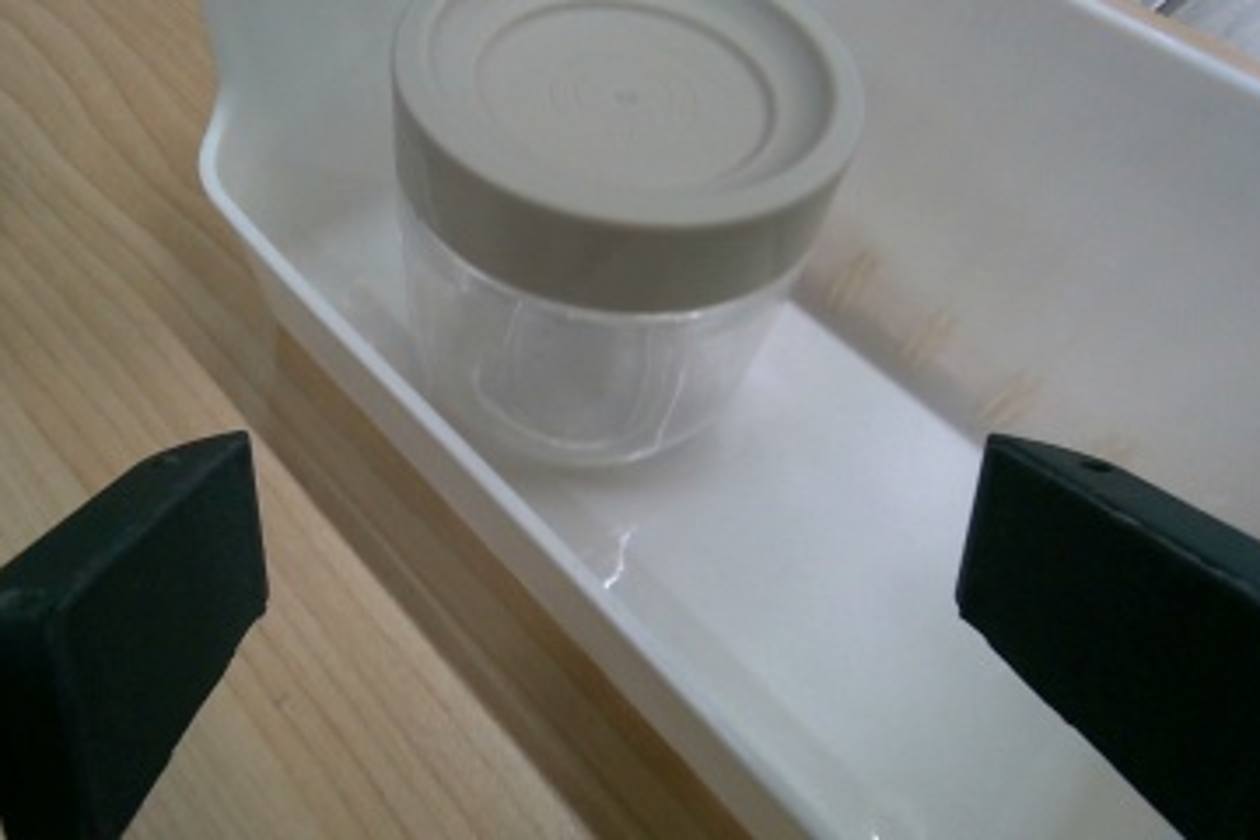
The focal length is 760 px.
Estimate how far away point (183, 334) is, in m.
0.200
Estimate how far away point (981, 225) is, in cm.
18.1
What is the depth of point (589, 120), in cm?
12.6
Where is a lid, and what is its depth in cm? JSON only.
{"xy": [628, 131], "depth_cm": 12.5}
